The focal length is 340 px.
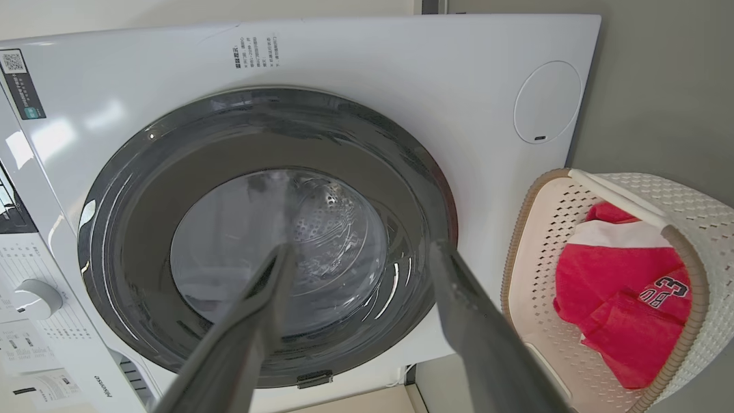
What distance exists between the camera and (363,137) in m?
0.355

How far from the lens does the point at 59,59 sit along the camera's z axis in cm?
30.1

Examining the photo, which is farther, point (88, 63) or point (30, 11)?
point (30, 11)

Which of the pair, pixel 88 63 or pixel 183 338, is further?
pixel 183 338

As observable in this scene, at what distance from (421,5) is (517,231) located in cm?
51.4

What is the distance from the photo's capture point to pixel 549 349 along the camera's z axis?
50.3 centimetres

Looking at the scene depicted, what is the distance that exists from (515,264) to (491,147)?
0.174 m

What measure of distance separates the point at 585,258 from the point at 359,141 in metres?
0.352

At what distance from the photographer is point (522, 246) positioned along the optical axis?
47.7 cm

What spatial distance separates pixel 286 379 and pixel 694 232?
0.564m

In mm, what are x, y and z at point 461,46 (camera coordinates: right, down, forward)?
(109, -184, 379)

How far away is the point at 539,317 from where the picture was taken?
0.529 m

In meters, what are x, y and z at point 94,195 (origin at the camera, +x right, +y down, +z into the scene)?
(-0.288, -0.012, 0.340)

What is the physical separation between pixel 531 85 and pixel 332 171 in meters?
0.279

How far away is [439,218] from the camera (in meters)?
0.450

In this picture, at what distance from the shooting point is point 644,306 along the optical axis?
394 mm

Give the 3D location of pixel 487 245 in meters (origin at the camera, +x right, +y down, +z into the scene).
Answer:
(0.198, 0.064, 0.555)

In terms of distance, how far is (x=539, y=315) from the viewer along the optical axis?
0.531 m

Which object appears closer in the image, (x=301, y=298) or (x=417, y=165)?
(x=417, y=165)

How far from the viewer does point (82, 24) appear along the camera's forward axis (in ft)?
1.838

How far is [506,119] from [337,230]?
0.278m
